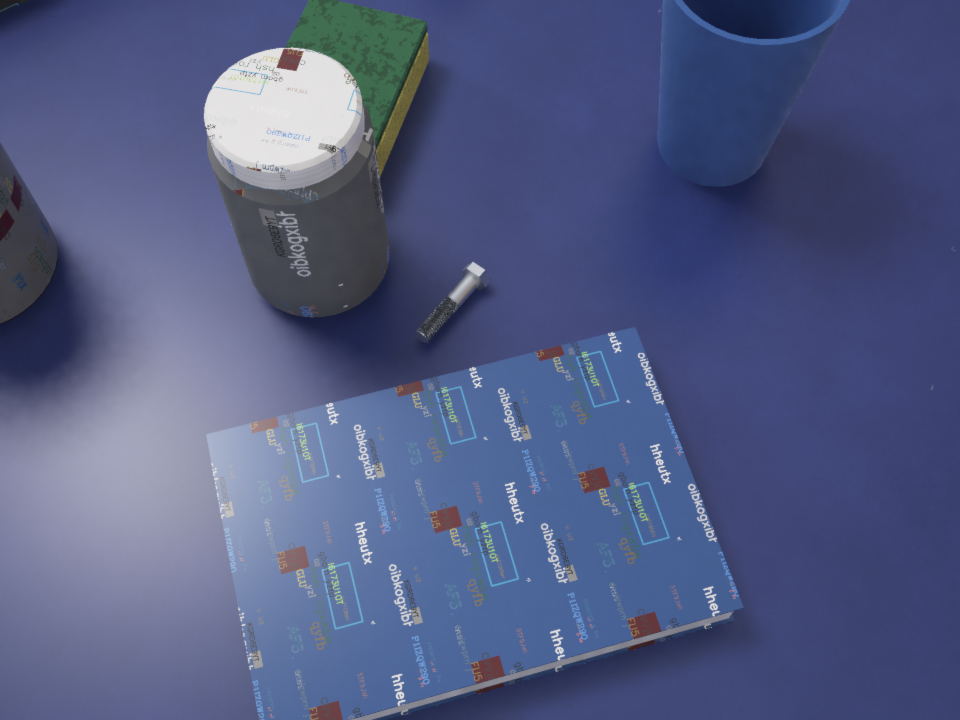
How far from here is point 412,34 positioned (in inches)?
23.30

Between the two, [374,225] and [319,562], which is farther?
[374,225]

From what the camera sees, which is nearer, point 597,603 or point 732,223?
point 597,603

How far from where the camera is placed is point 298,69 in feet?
1.538

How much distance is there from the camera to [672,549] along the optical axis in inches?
18.76

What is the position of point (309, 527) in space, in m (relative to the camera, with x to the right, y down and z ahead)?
(-0.070, 0.069, 0.482)

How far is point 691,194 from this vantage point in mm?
581

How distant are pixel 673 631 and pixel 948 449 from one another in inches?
6.01

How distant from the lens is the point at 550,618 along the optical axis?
46.4 centimetres

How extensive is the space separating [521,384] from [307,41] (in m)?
0.216

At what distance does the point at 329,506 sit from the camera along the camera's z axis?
486 millimetres

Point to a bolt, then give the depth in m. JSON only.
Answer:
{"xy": [454, 300], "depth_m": 0.543}

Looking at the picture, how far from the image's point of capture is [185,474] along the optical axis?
0.515m

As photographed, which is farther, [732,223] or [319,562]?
[732,223]

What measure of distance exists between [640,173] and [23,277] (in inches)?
11.76

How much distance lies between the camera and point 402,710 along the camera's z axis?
466 mm

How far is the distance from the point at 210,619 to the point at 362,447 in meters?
0.094

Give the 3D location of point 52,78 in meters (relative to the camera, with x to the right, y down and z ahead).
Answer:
(-0.225, -0.148, 0.617)
